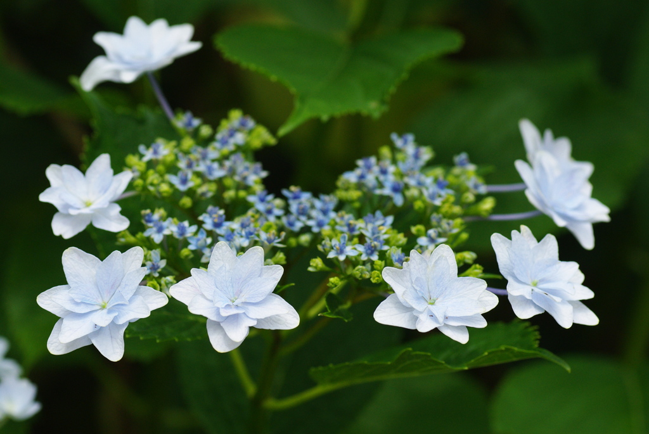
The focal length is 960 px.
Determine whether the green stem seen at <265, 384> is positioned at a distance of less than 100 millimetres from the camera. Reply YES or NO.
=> NO
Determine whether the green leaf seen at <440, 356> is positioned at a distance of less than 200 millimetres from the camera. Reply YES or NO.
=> NO
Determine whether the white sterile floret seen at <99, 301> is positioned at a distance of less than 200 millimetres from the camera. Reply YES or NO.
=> NO
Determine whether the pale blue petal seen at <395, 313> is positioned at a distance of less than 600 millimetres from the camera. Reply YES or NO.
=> YES
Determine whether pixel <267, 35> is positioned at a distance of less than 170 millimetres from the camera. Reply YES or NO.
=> NO
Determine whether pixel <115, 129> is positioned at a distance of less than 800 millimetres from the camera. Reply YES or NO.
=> YES
